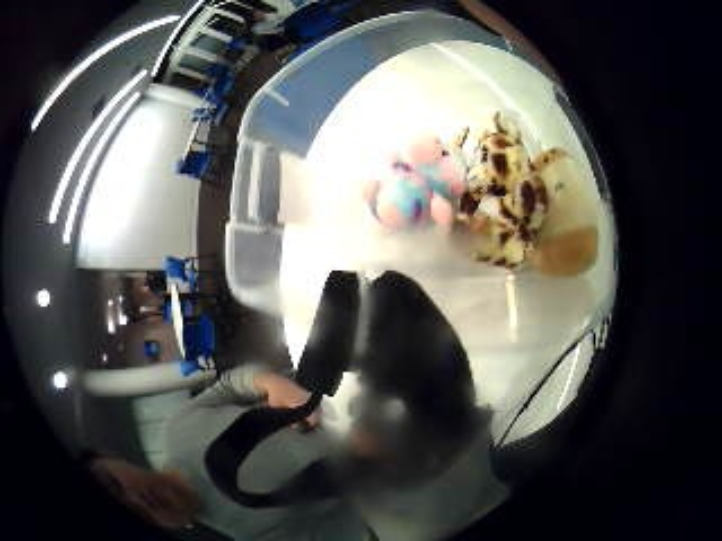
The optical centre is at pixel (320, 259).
**I need to know which is nearer the camera, the surface at column 238, row 404 or the surface at column 294, row 400.**
surface at column 294, row 400

**What is the distance between the camera and the surface at column 271, row 377 (inches)? Number only.**
14.2

**Can you estimate how far the surface at column 271, row 377 is from the surface at column 294, row 400 (inches)? Number only.**
3.6

